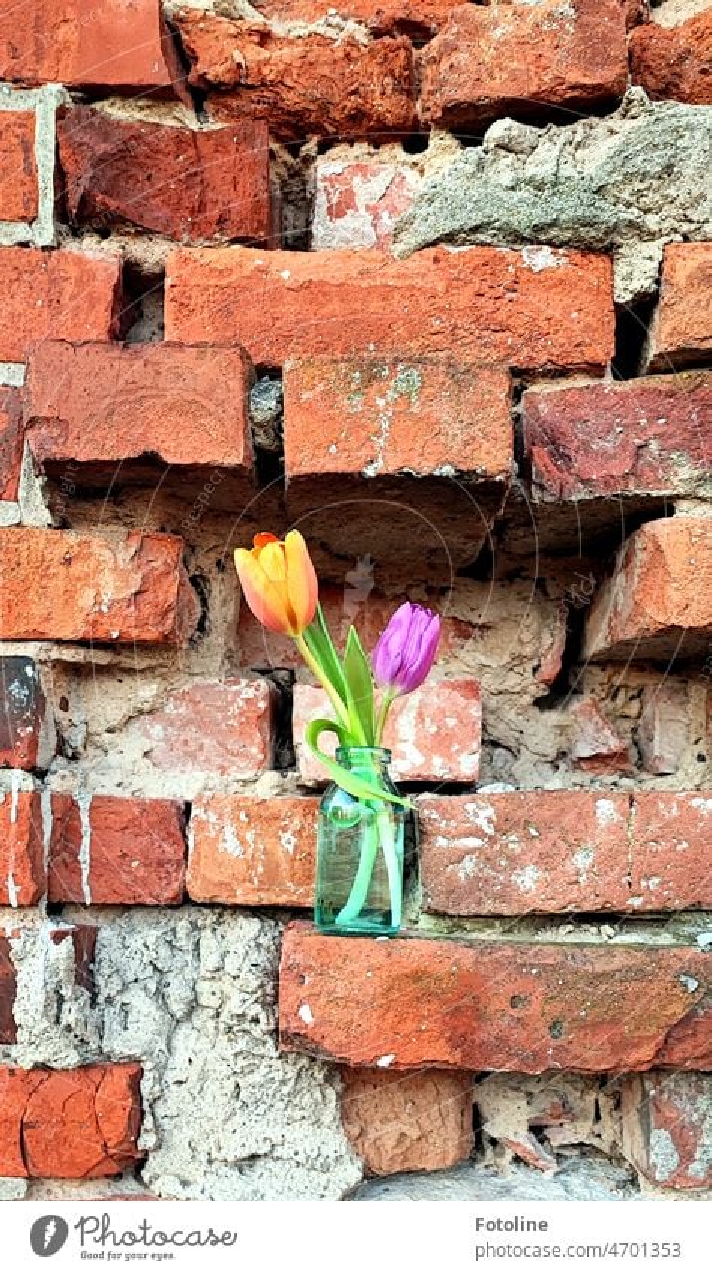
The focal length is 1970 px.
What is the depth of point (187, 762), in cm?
113.7
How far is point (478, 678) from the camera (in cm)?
117.7
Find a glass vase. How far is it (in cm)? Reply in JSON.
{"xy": [359, 852], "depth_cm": 106.9}
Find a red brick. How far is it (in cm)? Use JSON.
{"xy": [395, 305], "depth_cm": 112.3}
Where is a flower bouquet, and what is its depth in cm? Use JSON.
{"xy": [355, 729], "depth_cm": 108.0}
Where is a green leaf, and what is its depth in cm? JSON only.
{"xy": [359, 687], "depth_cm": 109.2}
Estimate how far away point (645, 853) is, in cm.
106.8
